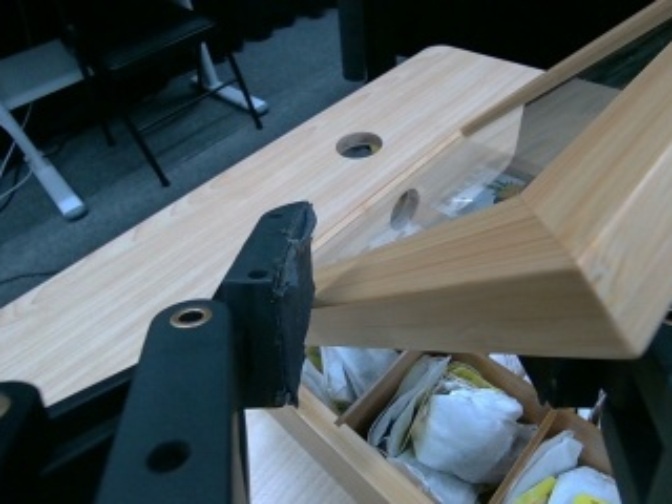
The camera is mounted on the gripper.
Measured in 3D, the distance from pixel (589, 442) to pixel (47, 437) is 201 millimeters.
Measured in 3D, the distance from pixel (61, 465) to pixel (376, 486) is 145 millimeters.
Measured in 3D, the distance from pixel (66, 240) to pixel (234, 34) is 1405 millimeters.
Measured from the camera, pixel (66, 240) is 1534 millimeters away.
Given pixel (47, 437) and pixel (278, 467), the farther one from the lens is pixel (278, 467).
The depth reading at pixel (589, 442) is 188 millimeters.
